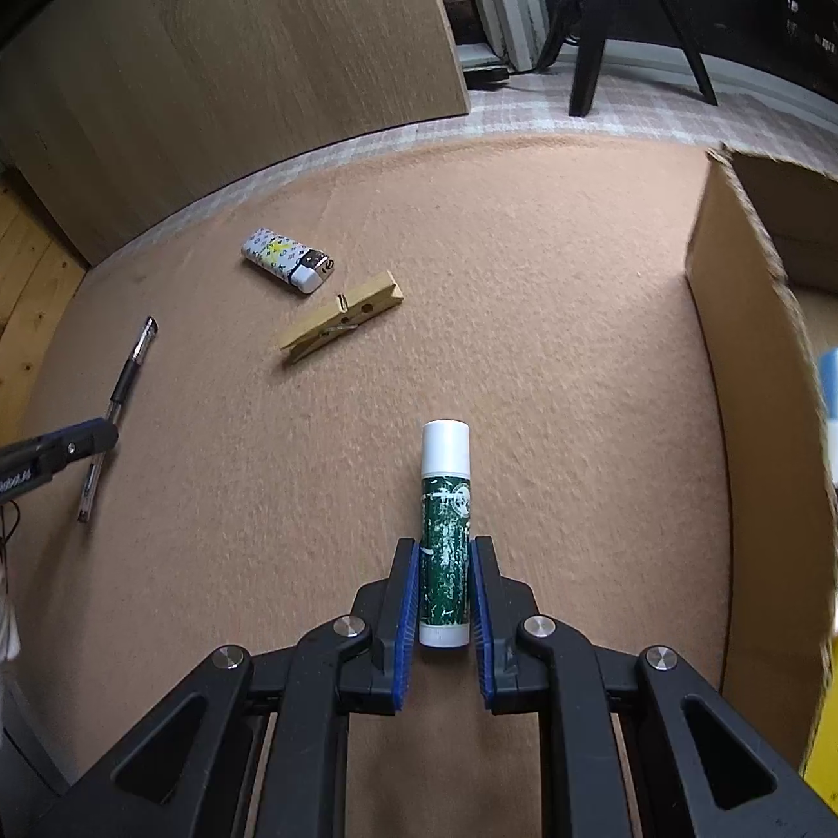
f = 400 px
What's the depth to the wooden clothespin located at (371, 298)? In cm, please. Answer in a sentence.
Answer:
The z-distance from the camera to the wooden clothespin located at (371, 298) is 16.1 centimetres.
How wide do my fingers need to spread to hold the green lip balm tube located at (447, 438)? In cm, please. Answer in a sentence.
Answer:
A grasp on the green lip balm tube located at (447, 438) requires a jaw opening of about 1.3 centimetres.
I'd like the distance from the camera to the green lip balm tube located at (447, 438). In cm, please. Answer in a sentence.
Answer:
The estimated depth of the green lip balm tube located at (447, 438) from the camera is 11.8 centimetres.
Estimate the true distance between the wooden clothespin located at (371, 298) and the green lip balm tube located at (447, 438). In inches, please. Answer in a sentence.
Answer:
The vector from the wooden clothespin located at (371, 298) to the green lip balm tube located at (447, 438) has a length of 3.2 inches.
